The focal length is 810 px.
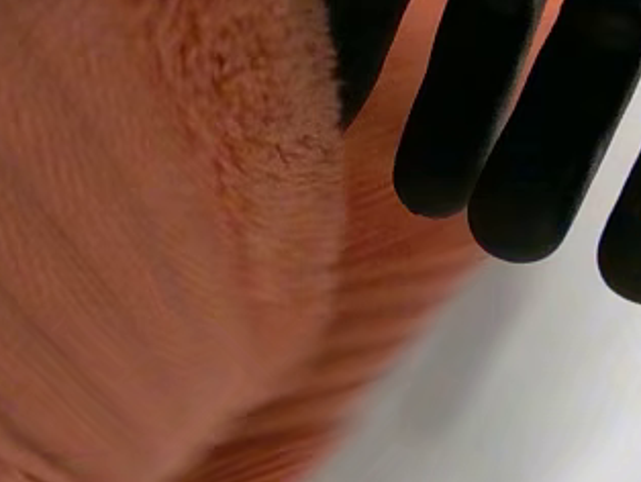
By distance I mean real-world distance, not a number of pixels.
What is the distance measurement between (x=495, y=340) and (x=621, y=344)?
3.9 cm

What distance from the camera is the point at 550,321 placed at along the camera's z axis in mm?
203

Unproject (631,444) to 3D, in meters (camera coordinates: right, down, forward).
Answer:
(0.080, 0.052, 0.199)

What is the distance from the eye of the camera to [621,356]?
20.7 centimetres

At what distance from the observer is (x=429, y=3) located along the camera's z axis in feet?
0.731

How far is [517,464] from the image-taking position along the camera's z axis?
7.34 inches

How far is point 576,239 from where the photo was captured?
0.706 ft

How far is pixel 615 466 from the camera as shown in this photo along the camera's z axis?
7.67 inches

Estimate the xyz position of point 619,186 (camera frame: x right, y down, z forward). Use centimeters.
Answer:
(8.6, -1.6, 22.6)

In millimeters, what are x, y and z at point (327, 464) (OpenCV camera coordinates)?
(2, 49, 173)

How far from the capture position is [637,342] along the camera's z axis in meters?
0.210

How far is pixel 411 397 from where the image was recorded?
0.604ft

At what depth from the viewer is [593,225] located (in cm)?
21.8

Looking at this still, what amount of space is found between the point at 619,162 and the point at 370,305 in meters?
0.095
